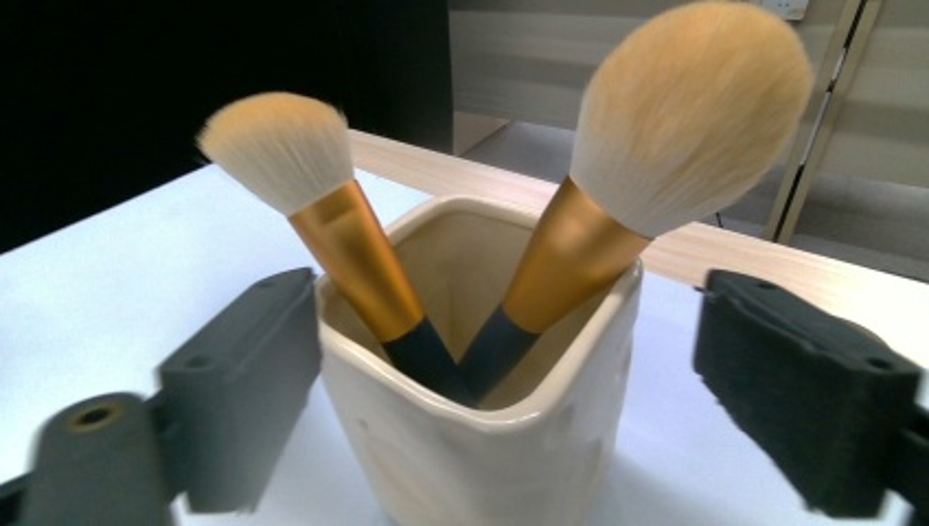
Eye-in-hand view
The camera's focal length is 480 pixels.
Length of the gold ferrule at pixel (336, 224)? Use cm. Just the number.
4.6
